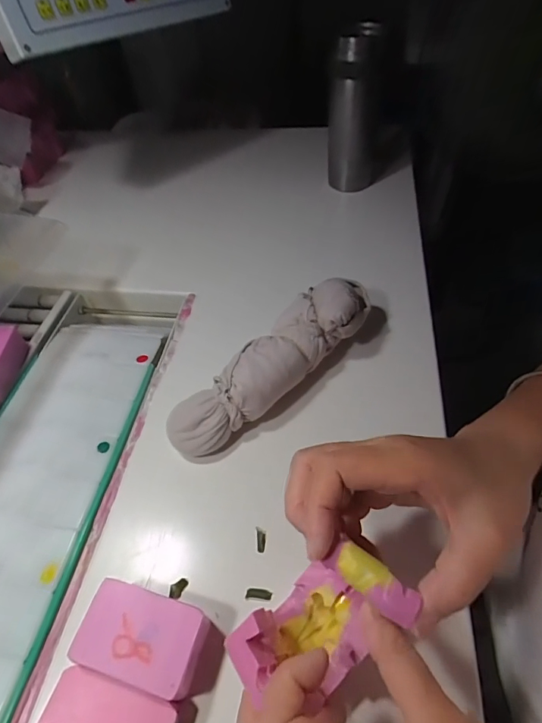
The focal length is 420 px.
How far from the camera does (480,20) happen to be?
2.432 feet

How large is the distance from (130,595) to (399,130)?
2.424ft

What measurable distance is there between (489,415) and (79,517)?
0.30 metres

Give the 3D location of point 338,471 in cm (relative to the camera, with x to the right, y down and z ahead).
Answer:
(3.3, 5.4, 20.7)

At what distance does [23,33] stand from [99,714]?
51.5 centimetres

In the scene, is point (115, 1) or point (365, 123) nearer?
point (115, 1)

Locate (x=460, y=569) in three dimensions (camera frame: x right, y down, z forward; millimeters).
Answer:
(87, 96, 193)

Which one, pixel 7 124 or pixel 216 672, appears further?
pixel 7 124

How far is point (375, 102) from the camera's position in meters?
0.56

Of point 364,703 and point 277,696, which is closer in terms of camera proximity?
point 277,696

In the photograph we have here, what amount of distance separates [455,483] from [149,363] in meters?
0.29

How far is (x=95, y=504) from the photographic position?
0.32m

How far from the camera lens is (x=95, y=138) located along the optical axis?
29.21 inches

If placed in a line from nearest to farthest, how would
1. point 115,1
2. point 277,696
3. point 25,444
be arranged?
point 277,696 → point 25,444 → point 115,1

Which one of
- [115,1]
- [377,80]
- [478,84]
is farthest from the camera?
[478,84]

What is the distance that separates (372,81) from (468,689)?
59.2cm

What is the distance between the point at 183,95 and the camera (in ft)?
3.19

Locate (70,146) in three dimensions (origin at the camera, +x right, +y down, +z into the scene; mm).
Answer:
(-353, -380, 745)

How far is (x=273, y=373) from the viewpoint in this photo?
33.3cm

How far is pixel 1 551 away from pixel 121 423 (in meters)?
0.12

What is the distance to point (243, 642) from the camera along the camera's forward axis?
0.669 feet

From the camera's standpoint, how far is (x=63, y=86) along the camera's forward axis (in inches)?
27.25

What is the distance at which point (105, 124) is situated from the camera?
1191mm
